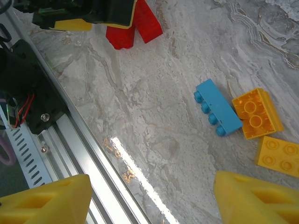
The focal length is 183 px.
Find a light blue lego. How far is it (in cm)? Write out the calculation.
Pixel: (218, 113)
Edge pixels: (200, 84), (232, 131)
Apparent span = √((232 - 200)² + (131 - 84)²) = 57 px
Real span ≈ 6.2 cm
Depth = focal length · real span / apparent span = 183 · 6.2 / 57 = 19.9 cm
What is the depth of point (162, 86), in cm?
25.6
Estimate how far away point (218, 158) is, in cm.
21.3
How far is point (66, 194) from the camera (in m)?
0.070
